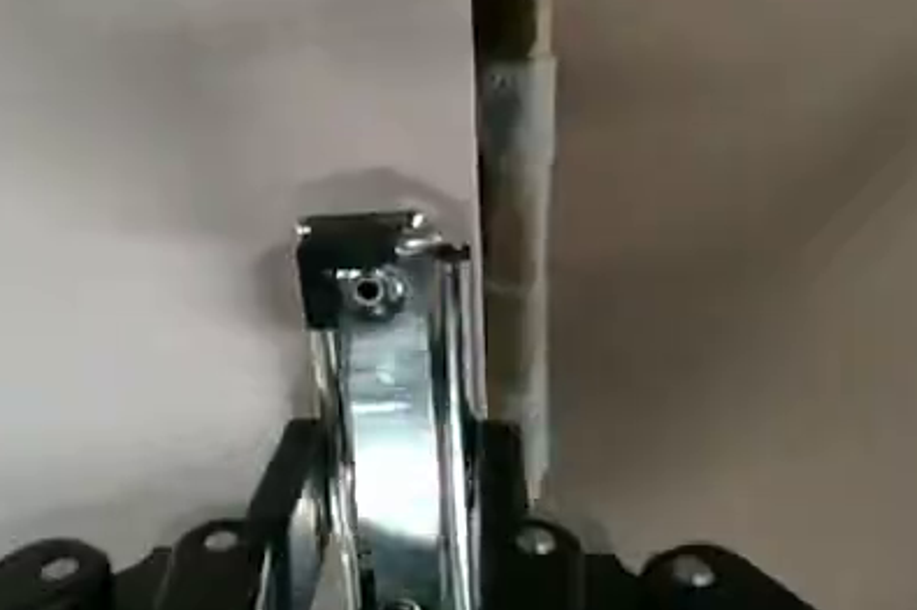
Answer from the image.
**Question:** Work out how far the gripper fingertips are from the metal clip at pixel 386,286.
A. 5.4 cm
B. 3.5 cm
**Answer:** B

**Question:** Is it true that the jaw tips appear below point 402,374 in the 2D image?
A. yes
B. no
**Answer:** A

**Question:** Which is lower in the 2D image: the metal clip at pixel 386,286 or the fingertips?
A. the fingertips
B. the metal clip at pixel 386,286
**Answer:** A

